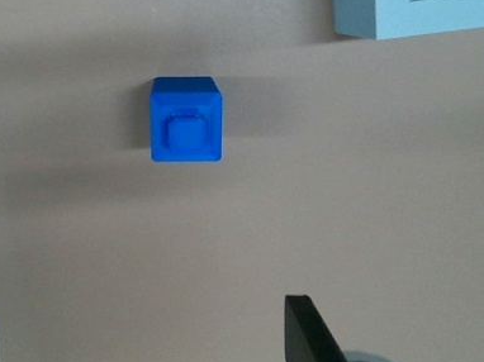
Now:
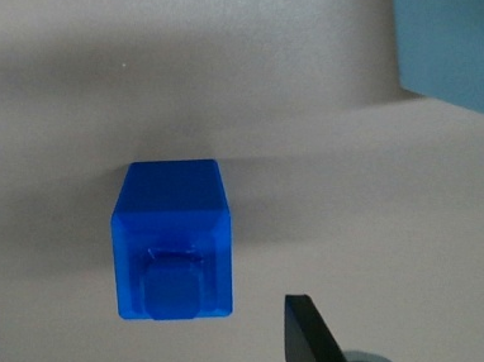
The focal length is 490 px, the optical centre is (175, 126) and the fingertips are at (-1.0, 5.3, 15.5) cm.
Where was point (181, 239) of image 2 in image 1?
[192, 109]
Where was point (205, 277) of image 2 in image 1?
[206, 132]
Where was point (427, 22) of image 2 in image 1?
out of view
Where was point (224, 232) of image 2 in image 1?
[218, 106]
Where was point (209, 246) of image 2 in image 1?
[209, 113]
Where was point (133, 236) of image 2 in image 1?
[163, 107]
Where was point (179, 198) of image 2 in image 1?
[190, 89]
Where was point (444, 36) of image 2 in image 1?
out of view
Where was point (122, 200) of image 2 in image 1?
[155, 89]
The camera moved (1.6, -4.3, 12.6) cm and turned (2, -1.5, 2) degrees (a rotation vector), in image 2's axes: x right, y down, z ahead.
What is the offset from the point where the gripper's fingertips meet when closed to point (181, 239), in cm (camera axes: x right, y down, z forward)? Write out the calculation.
Match in image 1: (192, 109)
Lens distortion: small
With the camera's turn undone = (192, 109) rotated by (-2, 1.5, -2) degrees = (205, 125)
Parallax in y = 125 − 239 = -114 px
Pixels from centre = 125 − 126 = -1 px
Depth = (focal length × move down − pixels from centre × move ahead) / parallax = (490 × (-4.3) − (-1) × 12.6) / (-114) = (-2107 − (-12.6)) / (-114) = -2094.4 / (-114) = 18.4 cm
Right of the camera = (x − centre x) × depth / focal length = (181 − 175) × 18.4 / 490 = 0.2 cm
Down from the camera = (y − centre y) × depth / focal length = (239 − 126) × 18.4 / 490 = 4.2 cm
Offset = (right, down, depth) − fingertips = (0.2, 4.2, 18.4) − (-1.0, 5.3, 15.5) = (1.2, -1.1, 2.9) cm
If I closed now, would that point be between the fingertips? no
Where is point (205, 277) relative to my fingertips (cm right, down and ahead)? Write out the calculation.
Match in image 1: (206, 132)
Lens distortion: small
With the camera's turn undone = (206, 132) rotated by (-2, 1.5, -2) degrees = (219, 148)
Parallax in y = 148 − 277 = -129 px
Pixels from centre = 148 − 126 = 22 px
Depth = (focal length × move down − pixels from centre × move ahead) / parallax = (490 × (-4.3) − 22 × 12.6) / (-129) = (-2107 − 277.2) / (-129) = -2384.2 / (-129) = 18.5 cm
Right of the camera = (x − centre x) × depth / focal length = (205 − 175) × 18.5 / 490 = 1.1 cm
Down from the camera = (y − centre y) × depth / focal length = (277 − 126) × 18.5 / 490 = 5.7 cm
Offset = (right, down, depth) − fingertips = (1.1, 5.7, 18.5) − (-1.0, 5.3, 15.5) = (2.1, 0.4, 3.0) cm
If I closed now, would that point be between the fingertips? no
